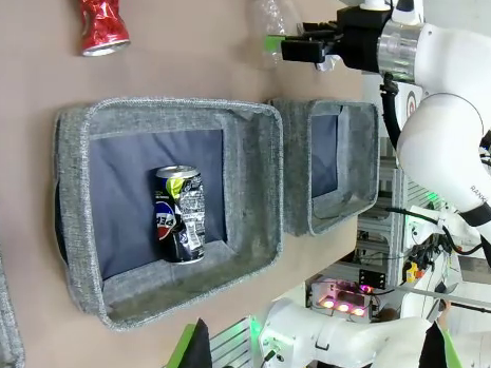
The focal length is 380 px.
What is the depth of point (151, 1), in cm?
37.3
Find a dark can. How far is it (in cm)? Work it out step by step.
Pixel: (180, 194)
Opposite edges: (155, 215), (204, 213)
Apparent size = sqrt((204 - 155)**2 + (215 - 213)**2) = 49 px
True size ~ 5.9 cm
Depth = focal length * true size / apparent size = 380 * 5.9 / 49 = 45.8 cm
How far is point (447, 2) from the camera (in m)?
2.608
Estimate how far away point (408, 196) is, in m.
1.816
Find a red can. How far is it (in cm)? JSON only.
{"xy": [105, 36], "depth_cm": 30.1}
